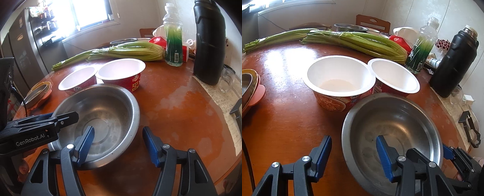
Question: Distance of the spot at pixel x=283, y=34 from the lens?
A) 26.3 inches
B) 6.0 inches
C) 12.6 inches
D) 2.9 inches
Answer: C

Question: How far does the wide steel bowl at x=392, y=127 lie from the point of view of this shot?
A) 3.3 inches
B) 6.5 inches
C) 12.9 inches
Answer: B

Question: Checking: how far is the spot at pixel x=290, y=145 from my camera right now?
A) 6.8 inches
B) 2.6 inches
C) 11.0 inches
D) 4.3 inches
Answer: D

Question: What's the depth of the red-brown round table at x=286, y=120 in this frame?
A) 10.5 inches
B) 5.1 inches
Answer: B

Question: What distance is there between the red-brown round table at x=286, y=120 and the wide steel bowl at x=392, y=127?
A) 6.6 inches
B) 4.6 inches
C) 9.5 inches
Answer: A

